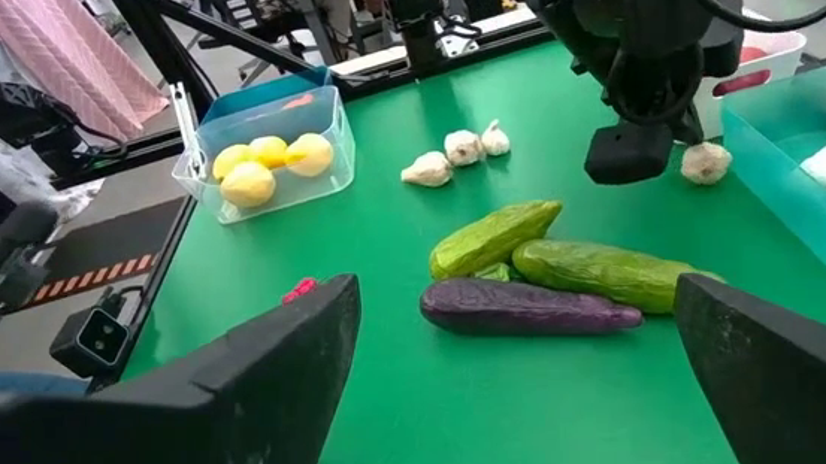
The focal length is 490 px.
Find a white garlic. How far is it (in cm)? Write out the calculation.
Pixel: (429, 172)
Edges: (406, 182), (449, 161)
Apparent size = sqrt((449 - 406)^2 + (182 - 161)^2) = 48 px
Physical size: about 6.0 cm
Distance = focal length * physical size / apparent size = 490 * 6.0 / 48 = 61.2 cm
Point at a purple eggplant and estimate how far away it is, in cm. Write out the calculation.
Pixel: (471, 306)
Edges: (421, 302), (641, 319)
Apparent size = sqrt((641 - 421)^2 + (319 - 302)^2) = 221 px
Physical size: about 16.8 cm
Distance = focal length * physical size / apparent size = 490 * 16.8 / 221 = 37.2 cm
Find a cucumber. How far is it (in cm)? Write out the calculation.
Pixel: (581, 267)
Edges: (609, 298), (620, 250)
Apparent size = sqrt((620 - 609)^2 + (298 - 250)^2) = 49 px
Physical size: about 4.0 cm
Distance = focal length * physical size / apparent size = 490 * 4.0 / 49 = 40.0 cm
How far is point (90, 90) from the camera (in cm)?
260.1
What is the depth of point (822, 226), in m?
0.37
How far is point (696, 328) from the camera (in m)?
0.10
